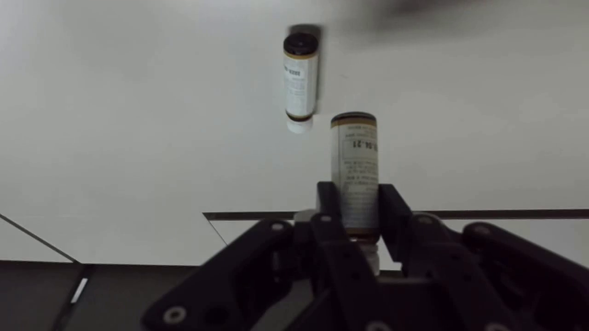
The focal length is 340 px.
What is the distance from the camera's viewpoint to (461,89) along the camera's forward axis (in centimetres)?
25.5

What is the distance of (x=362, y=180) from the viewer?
16.0 cm

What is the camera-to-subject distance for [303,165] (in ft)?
1.134

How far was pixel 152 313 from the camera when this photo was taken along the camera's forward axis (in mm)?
80

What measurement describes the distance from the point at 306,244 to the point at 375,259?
0.143 feet

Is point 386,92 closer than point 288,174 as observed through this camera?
Yes

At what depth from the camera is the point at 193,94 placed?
11.36 inches

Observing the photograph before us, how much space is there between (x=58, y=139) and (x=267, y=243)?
0.351 m

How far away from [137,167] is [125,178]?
1.36 inches

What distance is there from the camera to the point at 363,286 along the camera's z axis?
0.277 feet

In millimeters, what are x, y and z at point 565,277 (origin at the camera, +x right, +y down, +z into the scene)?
(77, 32, 96)

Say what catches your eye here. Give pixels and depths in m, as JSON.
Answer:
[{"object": "bottle", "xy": [355, 156], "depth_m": 0.163}]

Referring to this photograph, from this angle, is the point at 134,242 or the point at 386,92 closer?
the point at 386,92

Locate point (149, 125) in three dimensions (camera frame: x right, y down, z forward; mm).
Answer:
(-142, -41, 326)

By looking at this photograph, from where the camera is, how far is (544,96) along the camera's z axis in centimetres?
25.1

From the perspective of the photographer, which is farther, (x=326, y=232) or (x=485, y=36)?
(x=485, y=36)

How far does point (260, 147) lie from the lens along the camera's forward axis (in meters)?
0.332

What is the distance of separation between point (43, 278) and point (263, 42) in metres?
0.738
